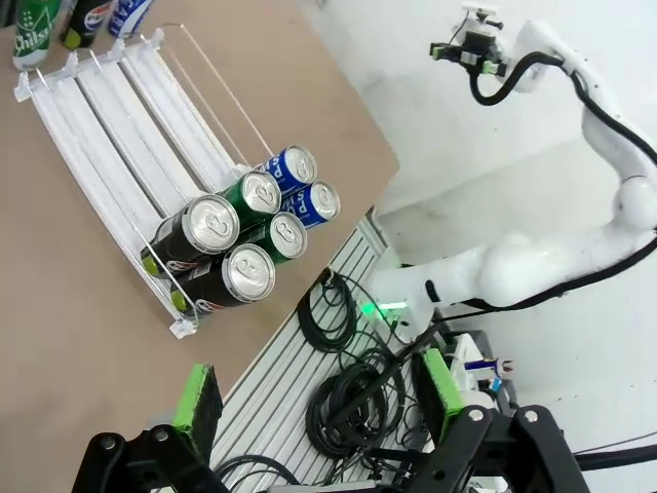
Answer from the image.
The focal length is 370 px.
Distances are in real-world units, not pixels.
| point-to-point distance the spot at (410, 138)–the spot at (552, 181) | 743 millimetres |
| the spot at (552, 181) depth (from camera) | 1512 millimetres |
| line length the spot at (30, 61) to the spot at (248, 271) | 386 millimetres |
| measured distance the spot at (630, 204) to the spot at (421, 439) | 760 millimetres |
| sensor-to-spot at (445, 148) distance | 1724 millimetres |
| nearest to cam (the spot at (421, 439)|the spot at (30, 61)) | The spot at (30, 61) |
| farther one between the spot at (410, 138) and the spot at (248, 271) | The spot at (410, 138) |
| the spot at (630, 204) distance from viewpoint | 500 millimetres |
